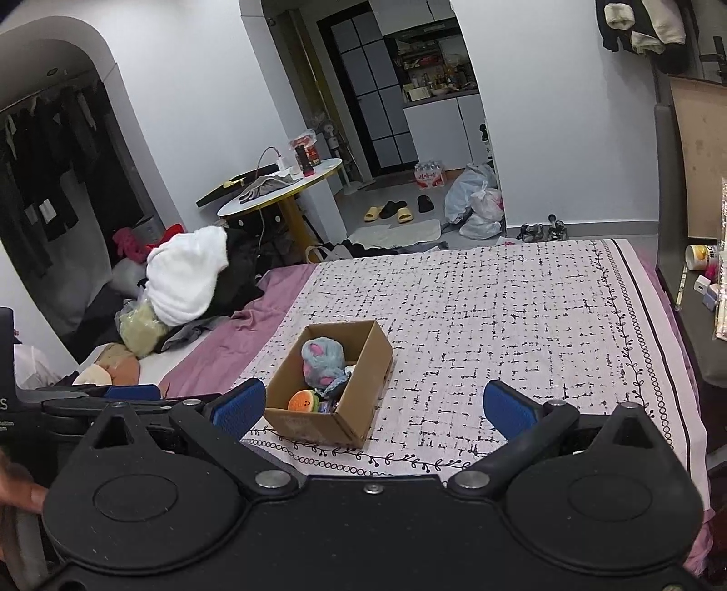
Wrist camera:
Prompt: distance the spot at pixel (378, 77) and the spot at pixel (493, 118)
Answer in m.
Response: Looks like 2.1 meters.

Prompt: farther from camera: the spot at pixel (304, 349) than the spot at pixel (146, 120)?
Response: no

Prompt: Let me know whether the spot at pixel (432, 349) is farther from the camera than 1 meter.
Response: no

Prompt: Is the spot at pixel (378, 77) nearer the camera than the spot at pixel (648, 209) is?
Response: no

Prompt: I want to know how far the spot at pixel (493, 118) is from the camera. Answer in m.
Response: 1.4 meters or so.

Prompt: Any idea how far the spot at pixel (648, 209) is from the spot at pixel (304, 349), in m?
Response: Around 1.8 meters, point to point.

Prompt: What depth does the camera see the spot at pixel (195, 90) at, in m?
Response: Around 1.5 meters.

Prompt: how far the spot at pixel (195, 90) from the spot at pixel (146, 120)
Answer in m.
Response: It comes to 0.3 meters.

